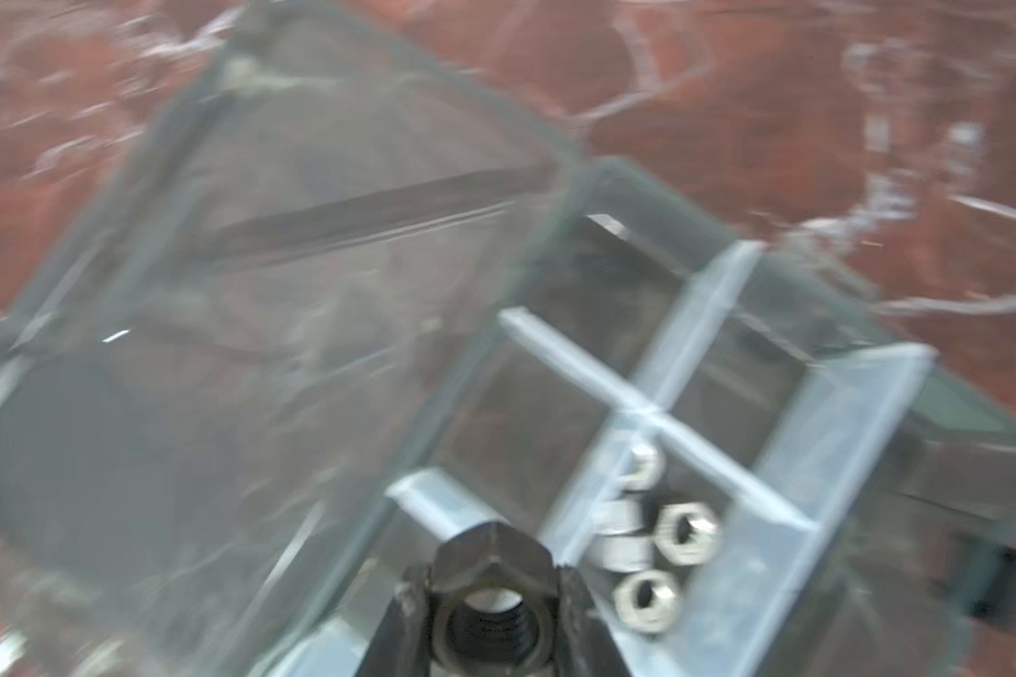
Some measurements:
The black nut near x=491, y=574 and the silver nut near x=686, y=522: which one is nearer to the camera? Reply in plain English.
The black nut near x=491, y=574 and the silver nut near x=686, y=522 differ in depth, and the closer of them is the black nut.
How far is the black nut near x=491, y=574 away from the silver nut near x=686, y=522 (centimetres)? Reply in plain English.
The 3D distance between the black nut near x=491, y=574 and the silver nut near x=686, y=522 comes to 16.4 centimetres.
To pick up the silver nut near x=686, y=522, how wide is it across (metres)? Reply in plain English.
To fit around the silver nut near x=686, y=522, the fingers should spread 0.028 metres.
